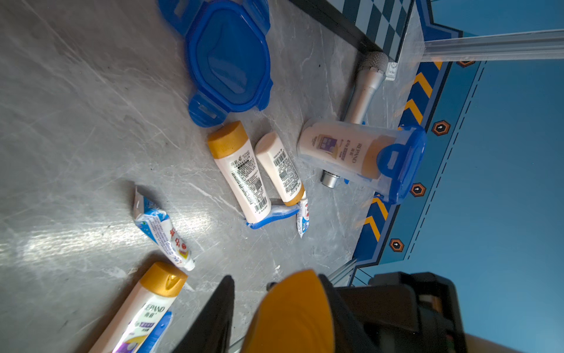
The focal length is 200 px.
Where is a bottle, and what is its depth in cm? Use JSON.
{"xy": [228, 141], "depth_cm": 19.0}
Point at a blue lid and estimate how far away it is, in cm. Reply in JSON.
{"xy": [224, 28], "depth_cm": 17.2}
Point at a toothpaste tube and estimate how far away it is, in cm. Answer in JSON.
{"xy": [153, 222], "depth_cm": 17.4}
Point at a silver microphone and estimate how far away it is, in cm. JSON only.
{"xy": [371, 72], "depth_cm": 33.3}
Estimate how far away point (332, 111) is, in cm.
34.5
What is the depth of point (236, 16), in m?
0.18
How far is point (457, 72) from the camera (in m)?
0.61
